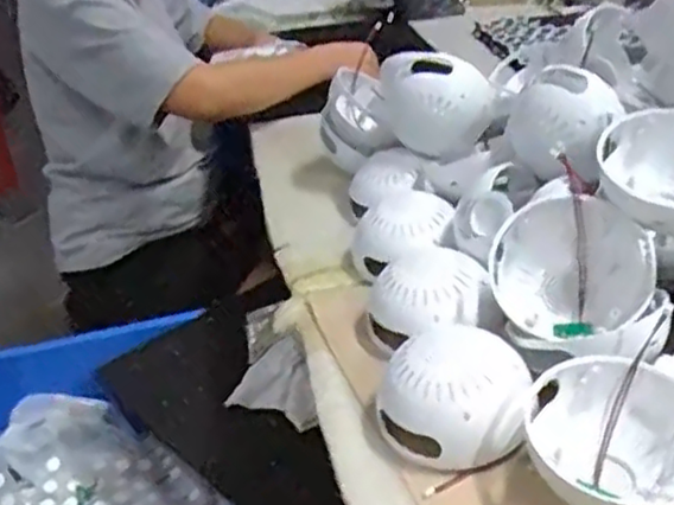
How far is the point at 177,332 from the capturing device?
3.563ft

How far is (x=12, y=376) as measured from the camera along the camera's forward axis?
1.020 m

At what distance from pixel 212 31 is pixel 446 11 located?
45.1 centimetres

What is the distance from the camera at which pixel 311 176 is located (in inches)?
39.11

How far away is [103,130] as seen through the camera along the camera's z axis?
105.1cm

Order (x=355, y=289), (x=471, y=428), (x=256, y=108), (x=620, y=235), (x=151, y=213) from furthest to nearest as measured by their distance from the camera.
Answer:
(x=151, y=213) → (x=256, y=108) → (x=355, y=289) → (x=620, y=235) → (x=471, y=428)

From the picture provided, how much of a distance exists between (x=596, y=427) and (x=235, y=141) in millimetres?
748

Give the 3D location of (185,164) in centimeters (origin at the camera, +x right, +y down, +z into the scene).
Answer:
(-23.0, -13.4, 119.9)

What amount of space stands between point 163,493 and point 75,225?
0.398 meters

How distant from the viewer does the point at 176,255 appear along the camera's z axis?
1221 millimetres

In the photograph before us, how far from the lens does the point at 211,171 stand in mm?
1177

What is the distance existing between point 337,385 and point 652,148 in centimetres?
31.0

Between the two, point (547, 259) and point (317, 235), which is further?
point (317, 235)

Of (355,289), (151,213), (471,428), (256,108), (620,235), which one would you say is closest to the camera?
(471,428)

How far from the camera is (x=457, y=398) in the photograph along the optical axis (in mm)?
529

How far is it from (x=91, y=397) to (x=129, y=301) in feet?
0.646

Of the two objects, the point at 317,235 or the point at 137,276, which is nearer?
the point at 317,235

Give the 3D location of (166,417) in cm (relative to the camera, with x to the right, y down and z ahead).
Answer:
(-23.5, 22.9, 109.1)

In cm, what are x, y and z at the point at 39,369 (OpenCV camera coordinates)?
(-39.4, 15.5, 104.1)

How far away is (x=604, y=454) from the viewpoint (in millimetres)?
533

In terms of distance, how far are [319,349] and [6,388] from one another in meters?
0.541

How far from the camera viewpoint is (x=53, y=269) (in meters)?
1.190
